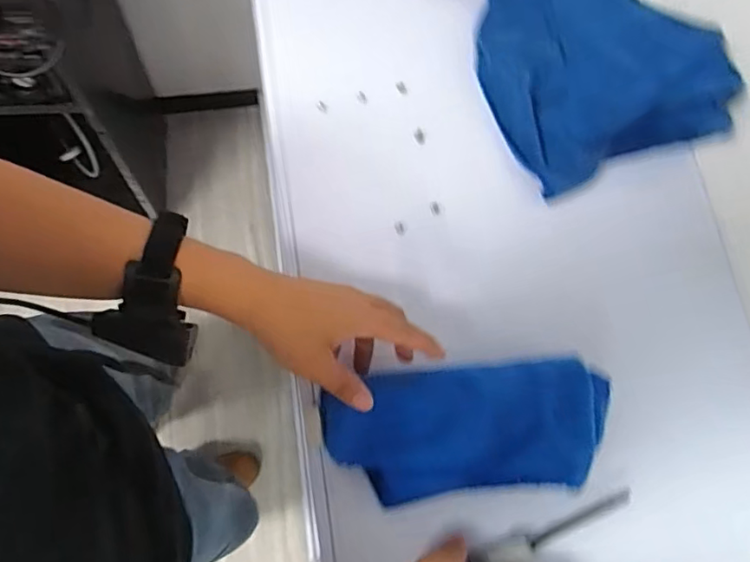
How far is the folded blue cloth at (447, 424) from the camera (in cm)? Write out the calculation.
Opposite edges: (323, 444), (607, 415)
Real span ≈ 21.8 cm
Span in the image = √((607 - 323)² + (444 - 415)²) = 285 px
Focal length ≈ 570 px
Distance from the camera = focal length × real span / span in the image = 570 × 21.8 / 285 = 43.6 cm
